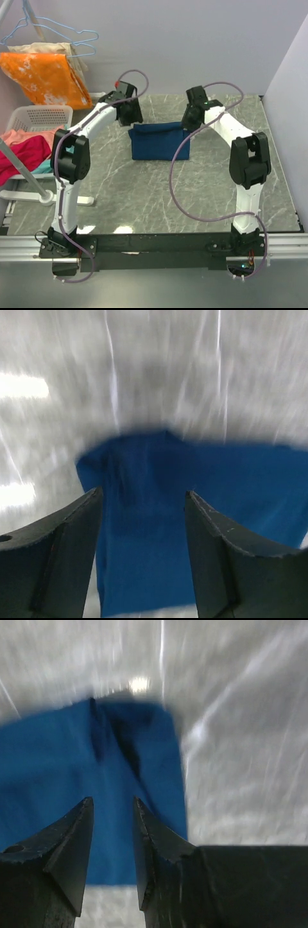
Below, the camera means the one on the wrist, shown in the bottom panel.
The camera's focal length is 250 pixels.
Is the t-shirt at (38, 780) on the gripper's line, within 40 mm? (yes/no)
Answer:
No.
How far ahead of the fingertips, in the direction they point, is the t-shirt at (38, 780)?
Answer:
Roughly 61 mm.
